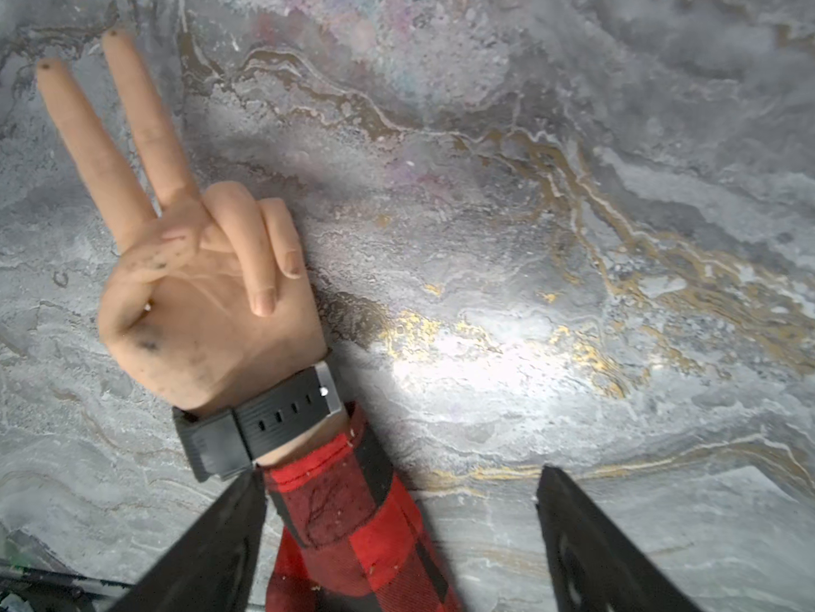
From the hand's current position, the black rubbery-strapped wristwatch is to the left.
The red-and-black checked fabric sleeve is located 11 cm from the end effector's fingertips.
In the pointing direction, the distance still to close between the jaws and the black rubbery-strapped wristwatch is 5 cm.
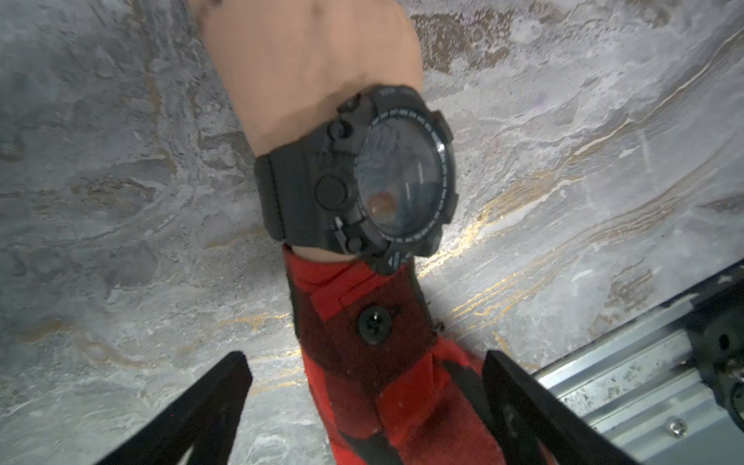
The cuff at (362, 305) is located 2 cm from the end effector's fingertips.
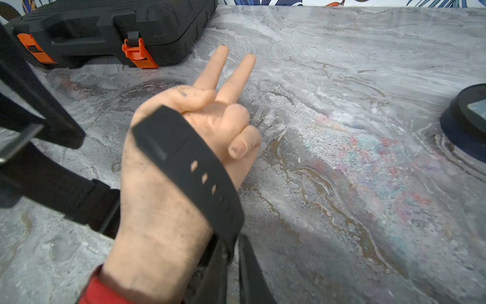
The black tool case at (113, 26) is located 34 cm from the end effector's fingertips.
